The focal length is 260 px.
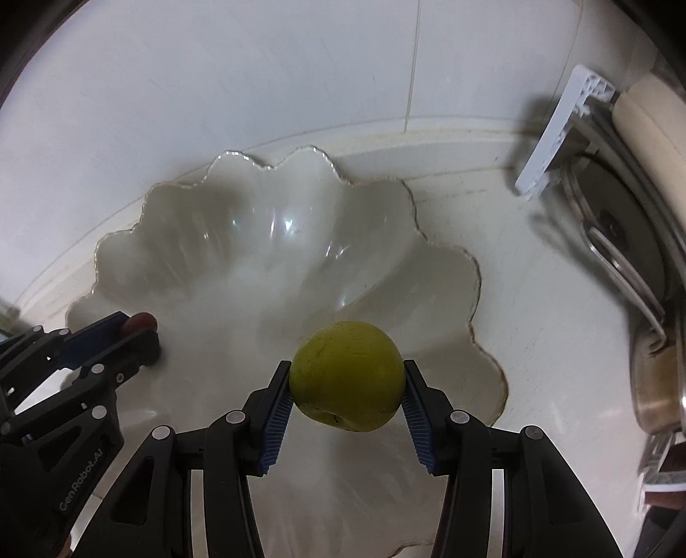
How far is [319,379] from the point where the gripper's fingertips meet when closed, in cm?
4.1

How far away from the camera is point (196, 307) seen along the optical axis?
18.2 cm

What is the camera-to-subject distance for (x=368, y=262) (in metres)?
0.16

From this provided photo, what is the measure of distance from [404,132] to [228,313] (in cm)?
20.8

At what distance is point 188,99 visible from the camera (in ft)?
0.38

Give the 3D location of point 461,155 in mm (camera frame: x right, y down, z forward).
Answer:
(114, -139, 220)

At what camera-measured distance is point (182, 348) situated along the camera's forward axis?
0.17 m

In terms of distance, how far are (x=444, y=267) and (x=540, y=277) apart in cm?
14.2

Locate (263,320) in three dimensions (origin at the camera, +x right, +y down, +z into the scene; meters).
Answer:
(-0.059, 0.018, 0.179)

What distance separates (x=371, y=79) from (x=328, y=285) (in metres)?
0.16

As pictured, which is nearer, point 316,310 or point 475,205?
point 316,310

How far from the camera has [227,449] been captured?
0.06m

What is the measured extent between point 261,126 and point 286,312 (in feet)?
0.46

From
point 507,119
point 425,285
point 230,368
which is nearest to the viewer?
point 425,285

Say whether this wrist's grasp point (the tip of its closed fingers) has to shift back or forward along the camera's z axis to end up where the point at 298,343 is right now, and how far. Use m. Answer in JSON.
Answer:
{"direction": "forward", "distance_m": 0.042}

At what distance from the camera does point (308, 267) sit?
184 mm

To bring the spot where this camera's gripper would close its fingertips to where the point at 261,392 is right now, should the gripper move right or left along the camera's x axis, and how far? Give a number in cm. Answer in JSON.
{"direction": "left", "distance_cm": 3.4}

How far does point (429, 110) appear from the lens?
181 millimetres

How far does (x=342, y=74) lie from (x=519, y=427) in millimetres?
285

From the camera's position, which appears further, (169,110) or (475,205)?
(475,205)

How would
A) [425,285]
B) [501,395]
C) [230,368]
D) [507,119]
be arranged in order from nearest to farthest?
[501,395], [425,285], [230,368], [507,119]

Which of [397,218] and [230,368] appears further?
[230,368]

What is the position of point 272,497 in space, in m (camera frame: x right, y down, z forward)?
(-0.048, 0.131, 0.129)

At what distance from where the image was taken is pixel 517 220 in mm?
219

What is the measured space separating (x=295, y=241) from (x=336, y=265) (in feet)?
0.12

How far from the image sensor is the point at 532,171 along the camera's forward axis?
0.602ft

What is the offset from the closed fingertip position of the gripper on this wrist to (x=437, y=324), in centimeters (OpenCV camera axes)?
(4.6, -2.1, 0.2)
